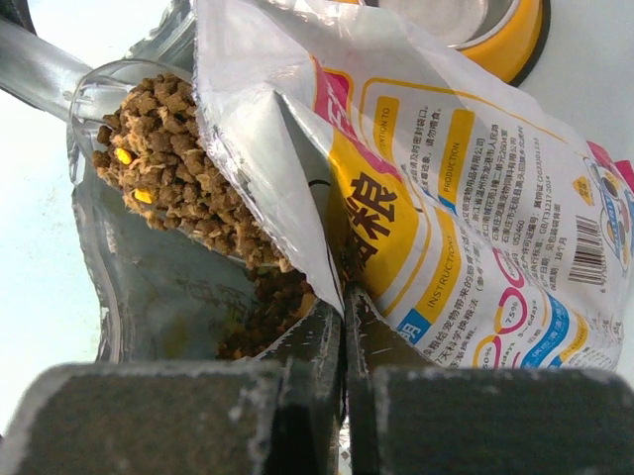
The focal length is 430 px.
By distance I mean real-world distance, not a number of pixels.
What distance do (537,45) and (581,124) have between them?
0.083m

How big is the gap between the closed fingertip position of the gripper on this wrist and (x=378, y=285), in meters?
0.024

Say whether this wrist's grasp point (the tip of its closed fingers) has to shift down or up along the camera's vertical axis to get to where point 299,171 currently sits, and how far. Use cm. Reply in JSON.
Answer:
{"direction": "up", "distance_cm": 3.6}

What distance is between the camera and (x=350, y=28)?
15.0 centimetres

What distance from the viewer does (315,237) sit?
11.4 cm

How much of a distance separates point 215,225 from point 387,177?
8.1cm

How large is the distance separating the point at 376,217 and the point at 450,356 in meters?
0.057

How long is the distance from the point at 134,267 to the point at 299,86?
0.417 feet

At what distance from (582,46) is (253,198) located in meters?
0.398

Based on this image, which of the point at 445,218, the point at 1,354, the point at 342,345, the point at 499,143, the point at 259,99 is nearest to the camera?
the point at 342,345

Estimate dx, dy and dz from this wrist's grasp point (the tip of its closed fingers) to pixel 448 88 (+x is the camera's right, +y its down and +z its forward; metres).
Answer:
(0.041, -0.075, 0.010)

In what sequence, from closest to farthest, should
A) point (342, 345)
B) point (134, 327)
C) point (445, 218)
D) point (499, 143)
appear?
point (342, 345), point (445, 218), point (499, 143), point (134, 327)

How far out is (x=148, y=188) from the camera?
0.173m

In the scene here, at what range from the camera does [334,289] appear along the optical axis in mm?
116

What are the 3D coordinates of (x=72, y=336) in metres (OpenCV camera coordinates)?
(-0.208, 0.085, 0.376)

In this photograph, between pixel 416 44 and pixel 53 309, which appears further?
pixel 53 309

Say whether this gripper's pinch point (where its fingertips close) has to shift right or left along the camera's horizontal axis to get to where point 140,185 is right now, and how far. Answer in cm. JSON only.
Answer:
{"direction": "left", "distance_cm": 7.9}

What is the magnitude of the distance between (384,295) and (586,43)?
38.1 cm

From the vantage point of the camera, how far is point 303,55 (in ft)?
0.439

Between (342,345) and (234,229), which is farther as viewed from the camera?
(234,229)

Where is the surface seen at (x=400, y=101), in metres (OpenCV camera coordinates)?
(0.031, -0.050, 0.153)

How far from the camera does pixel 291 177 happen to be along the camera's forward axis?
113 mm

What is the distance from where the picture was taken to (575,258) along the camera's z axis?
179 mm

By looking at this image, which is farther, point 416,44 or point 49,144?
point 49,144

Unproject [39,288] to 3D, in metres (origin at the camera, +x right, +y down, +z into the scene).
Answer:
(-0.243, 0.045, 0.387)

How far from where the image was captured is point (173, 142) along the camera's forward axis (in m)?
0.166

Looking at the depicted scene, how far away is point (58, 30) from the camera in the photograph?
431mm
